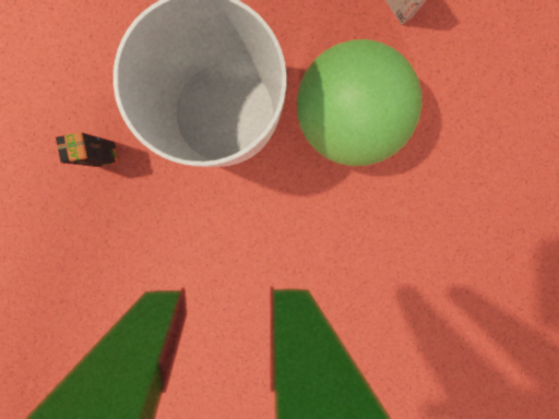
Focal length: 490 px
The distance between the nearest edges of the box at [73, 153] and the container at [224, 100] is 35mm.
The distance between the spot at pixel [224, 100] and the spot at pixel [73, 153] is 93mm.
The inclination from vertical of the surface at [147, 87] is 3 deg.
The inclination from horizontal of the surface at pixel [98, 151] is 90 deg.
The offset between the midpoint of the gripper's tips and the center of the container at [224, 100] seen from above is 73mm.
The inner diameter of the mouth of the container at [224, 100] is 68mm.
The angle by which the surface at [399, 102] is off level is 28 deg.
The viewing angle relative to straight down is 3 deg.
